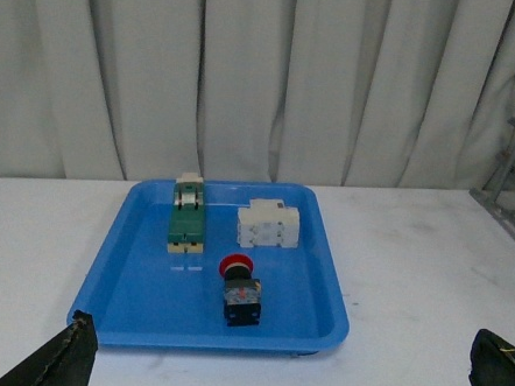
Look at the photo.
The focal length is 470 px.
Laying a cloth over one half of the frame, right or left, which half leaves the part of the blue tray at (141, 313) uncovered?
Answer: Right.
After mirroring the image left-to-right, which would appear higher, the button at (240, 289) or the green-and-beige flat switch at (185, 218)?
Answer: The green-and-beige flat switch.
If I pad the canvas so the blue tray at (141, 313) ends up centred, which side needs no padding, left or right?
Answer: Right.
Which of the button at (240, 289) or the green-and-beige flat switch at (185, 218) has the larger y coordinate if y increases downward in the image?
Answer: The button.
